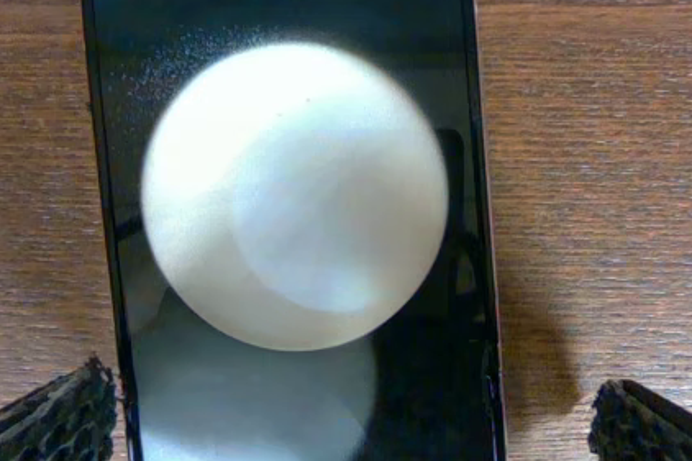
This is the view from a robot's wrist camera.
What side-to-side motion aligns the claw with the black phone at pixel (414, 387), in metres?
It's 0.011 m right.
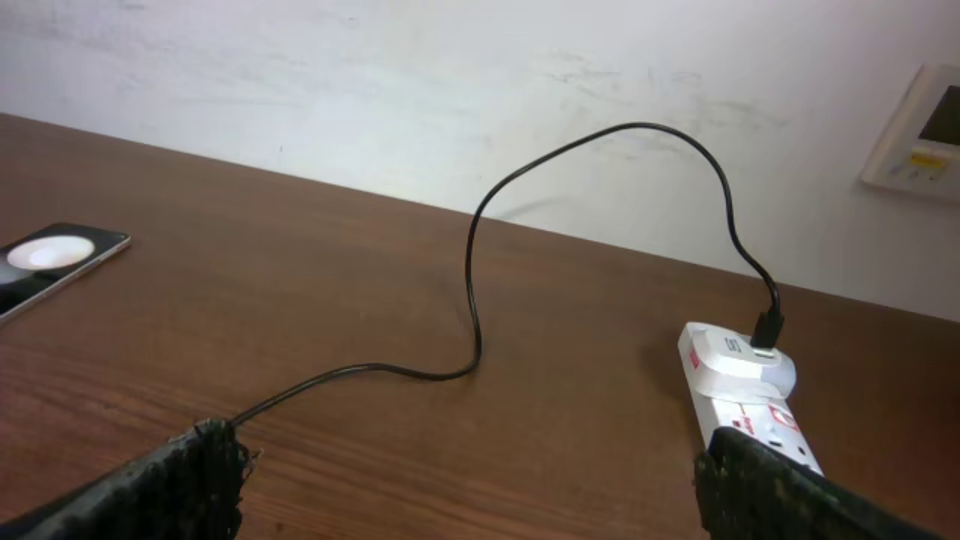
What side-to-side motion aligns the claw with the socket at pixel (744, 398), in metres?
It's 0.189 m right.
